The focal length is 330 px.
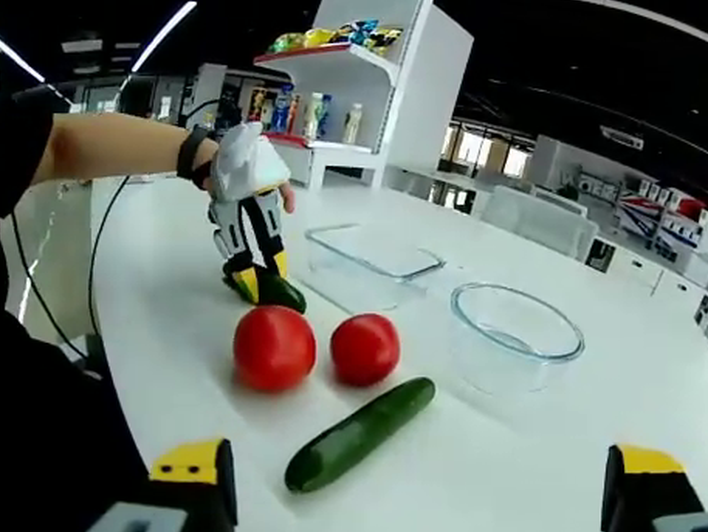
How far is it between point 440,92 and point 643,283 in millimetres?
2740

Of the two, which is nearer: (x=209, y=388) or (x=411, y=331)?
(x=209, y=388)

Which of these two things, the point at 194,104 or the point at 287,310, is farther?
the point at 194,104

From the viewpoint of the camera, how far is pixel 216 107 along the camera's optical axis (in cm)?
612.4

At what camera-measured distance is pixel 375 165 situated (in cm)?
130.8

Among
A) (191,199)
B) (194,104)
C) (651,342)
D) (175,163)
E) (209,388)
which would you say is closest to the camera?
(209,388)

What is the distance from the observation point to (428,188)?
3489 millimetres

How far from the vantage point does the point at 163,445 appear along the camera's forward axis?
0.191 meters

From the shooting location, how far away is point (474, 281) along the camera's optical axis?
0.583m

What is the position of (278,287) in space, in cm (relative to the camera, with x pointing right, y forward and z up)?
(-9.3, 39.1, -2.5)

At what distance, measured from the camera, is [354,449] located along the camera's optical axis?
7.84 inches

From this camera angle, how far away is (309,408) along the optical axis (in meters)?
0.258

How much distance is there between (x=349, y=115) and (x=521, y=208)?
0.781m

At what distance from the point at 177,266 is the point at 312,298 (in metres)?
0.226

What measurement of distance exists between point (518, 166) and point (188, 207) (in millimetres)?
6638

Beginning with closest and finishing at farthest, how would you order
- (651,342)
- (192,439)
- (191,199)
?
(192,439), (651,342), (191,199)

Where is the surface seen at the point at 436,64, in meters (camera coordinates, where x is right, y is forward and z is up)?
(0.734, 2.862, 2.120)

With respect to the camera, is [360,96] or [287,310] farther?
[360,96]

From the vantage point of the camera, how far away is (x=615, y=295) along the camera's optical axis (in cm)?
68.1

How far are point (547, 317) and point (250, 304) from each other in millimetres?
382

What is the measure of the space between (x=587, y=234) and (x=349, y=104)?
3.626 ft

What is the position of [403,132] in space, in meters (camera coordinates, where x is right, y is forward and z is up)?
(0.435, 2.977, 1.305)

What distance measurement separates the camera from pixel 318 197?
1.002 meters
